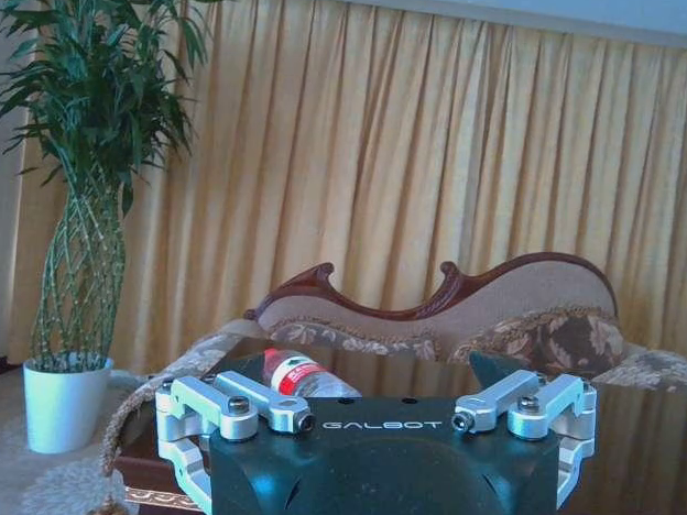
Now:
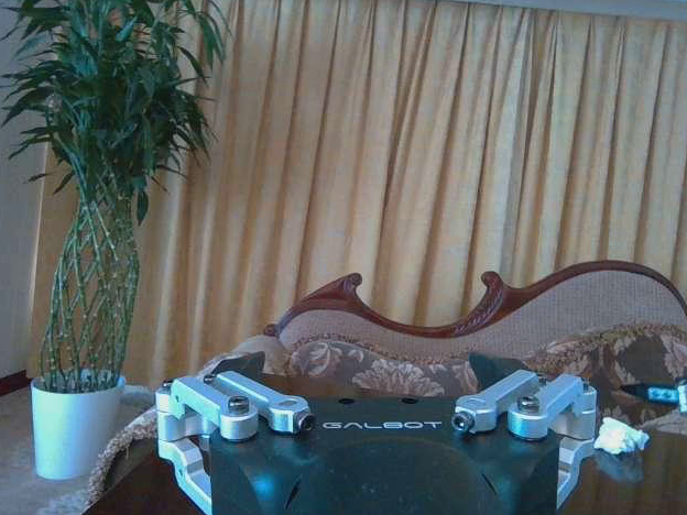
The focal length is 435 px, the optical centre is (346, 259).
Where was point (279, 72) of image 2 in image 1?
[256, 72]
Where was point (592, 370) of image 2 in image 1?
[531, 346]
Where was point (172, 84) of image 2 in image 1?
[159, 85]
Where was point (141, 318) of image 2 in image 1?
[122, 305]
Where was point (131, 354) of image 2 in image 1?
[113, 340]
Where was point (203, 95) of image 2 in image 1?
[184, 94]
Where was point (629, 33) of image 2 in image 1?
[573, 49]
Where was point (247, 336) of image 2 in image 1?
[226, 320]
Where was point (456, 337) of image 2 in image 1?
[417, 319]
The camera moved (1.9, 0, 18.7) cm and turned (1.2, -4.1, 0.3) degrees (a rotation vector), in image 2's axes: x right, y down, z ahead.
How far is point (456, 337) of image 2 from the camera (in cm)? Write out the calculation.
Match in image 1: (417, 319)
Lens distortion: small
Corrected for the turn = (417, 319) rotated by (-1.2, 4.1, -0.3) degrees = (450, 329)
Shift in y = 329 - 337 = -8 px, too small to triangulate
Depth by eye ≈ 175.7 cm
